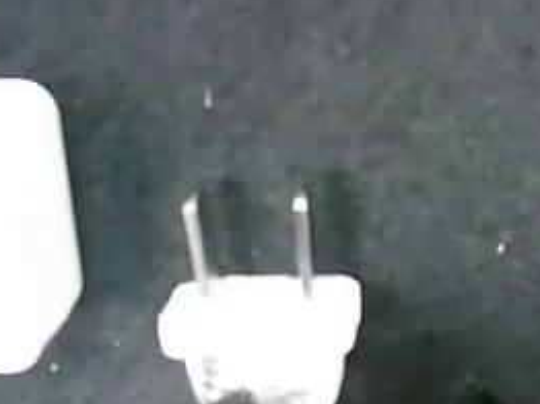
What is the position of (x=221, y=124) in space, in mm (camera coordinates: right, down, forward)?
(-6, -9, 112)

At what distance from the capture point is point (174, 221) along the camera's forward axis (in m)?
0.117

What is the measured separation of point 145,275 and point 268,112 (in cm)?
2.7

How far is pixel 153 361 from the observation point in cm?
12.5

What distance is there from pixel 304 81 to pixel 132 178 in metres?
0.024

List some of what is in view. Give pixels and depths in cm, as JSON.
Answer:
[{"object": "loose plug", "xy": [262, 332], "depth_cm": 11.3}]

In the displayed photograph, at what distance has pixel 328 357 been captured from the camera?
112mm

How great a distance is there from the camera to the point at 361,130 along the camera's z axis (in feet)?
0.363

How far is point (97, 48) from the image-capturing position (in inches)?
4.34

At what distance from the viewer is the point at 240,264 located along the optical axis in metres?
0.118

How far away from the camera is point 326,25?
107mm

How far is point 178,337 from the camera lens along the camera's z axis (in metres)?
0.114

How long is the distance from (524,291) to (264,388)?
3.5cm

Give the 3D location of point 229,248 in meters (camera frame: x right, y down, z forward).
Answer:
(-0.005, 0.006, 0.118)

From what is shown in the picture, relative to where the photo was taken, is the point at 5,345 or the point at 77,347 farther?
the point at 77,347

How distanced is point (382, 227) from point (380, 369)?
0.021 m
